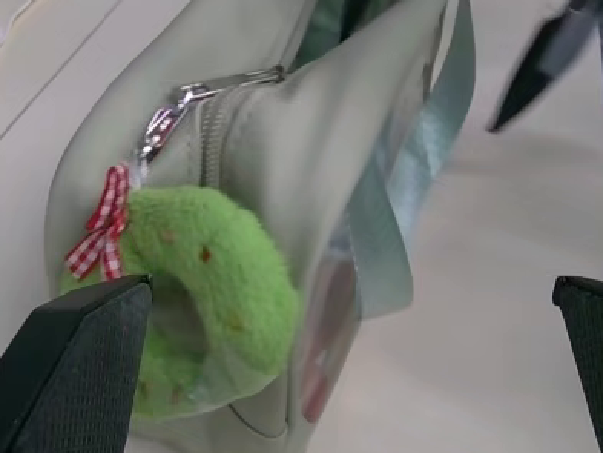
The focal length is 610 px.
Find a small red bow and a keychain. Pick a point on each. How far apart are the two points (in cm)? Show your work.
Small red bow: at (97, 220), depth ≈ 13.6 cm
Keychain: at (203, 292), depth ≈ 12.8 cm
Gap in the image plane ≈ 3.0 cm
Depth gap = 13.6 − 12.8 = 0.8 cm
Distance = √(gap in the image plane² + depth gap²) = √(3.0² + 0.8²) = 3.1 cm
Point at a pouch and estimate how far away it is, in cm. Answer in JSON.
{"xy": [318, 131], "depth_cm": 14.9}
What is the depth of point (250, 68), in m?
0.193
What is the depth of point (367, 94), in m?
0.160
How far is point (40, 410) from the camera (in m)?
0.063
